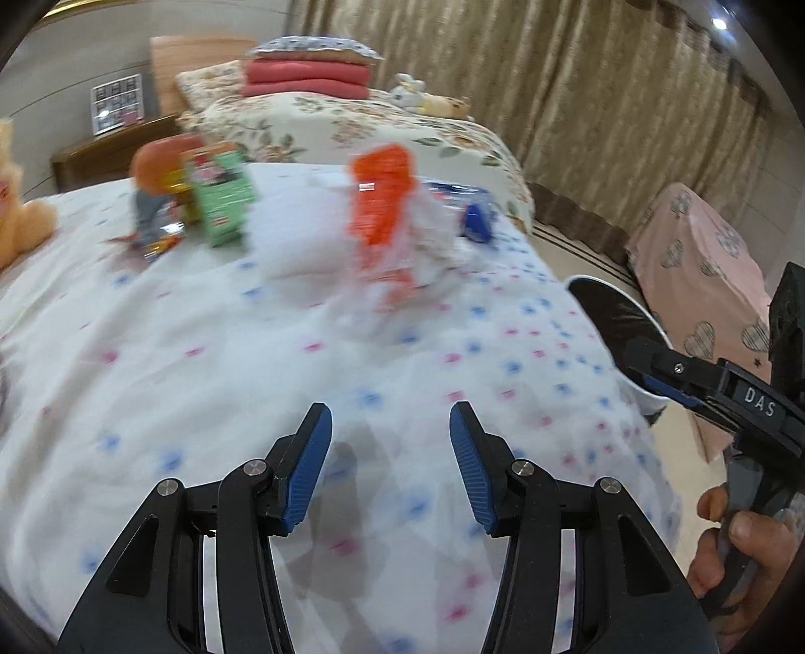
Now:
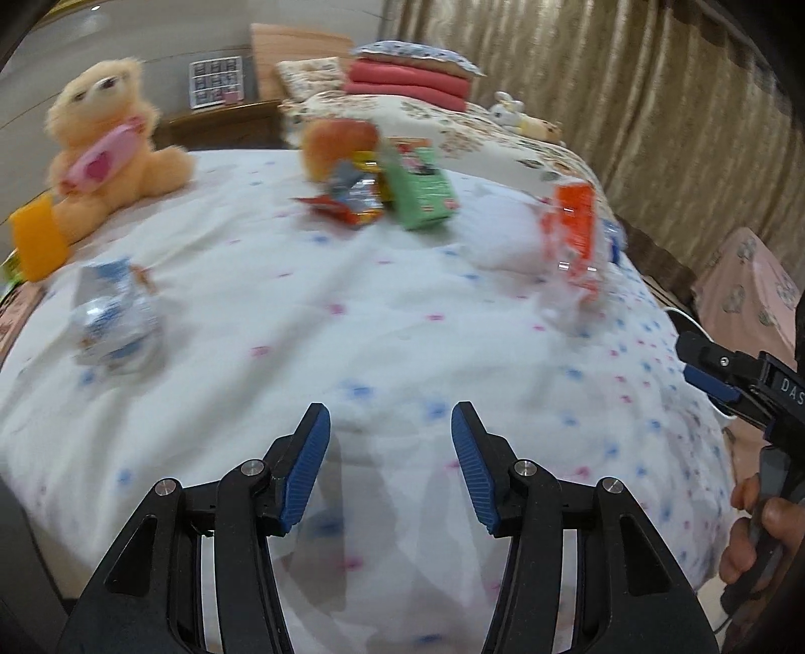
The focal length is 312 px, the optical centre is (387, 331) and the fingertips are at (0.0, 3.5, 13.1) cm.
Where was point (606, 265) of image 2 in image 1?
[452, 242]
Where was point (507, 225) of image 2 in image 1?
[297, 222]
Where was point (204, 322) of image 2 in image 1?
[28, 384]
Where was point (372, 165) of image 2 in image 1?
[181, 184]
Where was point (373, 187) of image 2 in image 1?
[173, 210]
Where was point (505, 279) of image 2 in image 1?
[298, 286]
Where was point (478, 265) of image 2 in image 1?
[268, 276]
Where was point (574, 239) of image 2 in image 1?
[361, 222]
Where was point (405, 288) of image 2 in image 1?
[175, 321]
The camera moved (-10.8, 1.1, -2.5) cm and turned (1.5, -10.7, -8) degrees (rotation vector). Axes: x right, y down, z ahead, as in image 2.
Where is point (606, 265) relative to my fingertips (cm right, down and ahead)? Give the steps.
In image 1: (452, 242)
Lens distortion: too large to triangulate
Depth by eye ≈ 22.5 cm
Right of the camera ≈ 19.7 cm
Down from the camera ≈ -5.9 cm
From the fingertips = (right, down, depth) - fingertips = (19.7, -5.9, 22.5) - (0.0, 3.5, 13.1) = (19.7, -9.4, 9.4) cm
Between the fingers? no
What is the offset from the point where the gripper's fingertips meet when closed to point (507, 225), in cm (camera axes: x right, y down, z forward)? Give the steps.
In image 1: (297, 222)
Lens distortion: too large to triangulate
Depth by eye ≈ 21.8 cm
Right of the camera ≈ 9.2 cm
Down from the camera ≈ -8.1 cm
From the fingertips = (right, down, depth) - fingertips = (9.2, -8.1, 21.8) - (0.0, 3.5, 13.1) = (9.2, -11.6, 8.7) cm
Between the fingers? no
